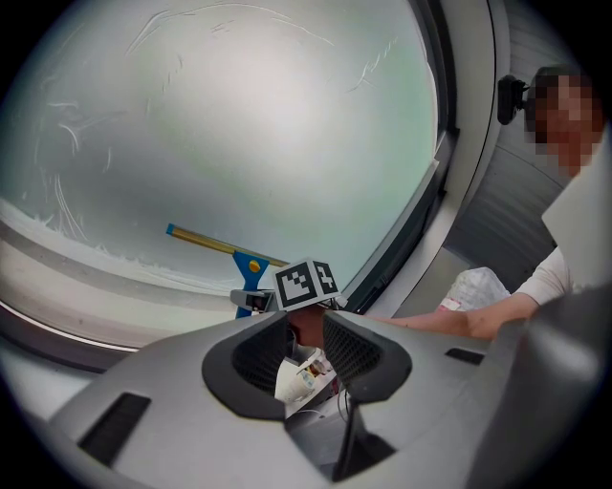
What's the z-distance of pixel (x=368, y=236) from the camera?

Roughly 0.670 metres.

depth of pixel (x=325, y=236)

Roughly 0.452 metres.

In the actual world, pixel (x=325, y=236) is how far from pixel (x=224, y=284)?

Roughly 0.317 metres.

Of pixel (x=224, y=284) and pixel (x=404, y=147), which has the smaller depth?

Pixel (x=224, y=284).

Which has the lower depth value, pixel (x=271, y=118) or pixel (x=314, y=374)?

Pixel (x=271, y=118).

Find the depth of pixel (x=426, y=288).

Roughly 1.283 metres.

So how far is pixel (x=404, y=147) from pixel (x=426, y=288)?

Roughly 1.557 metres.

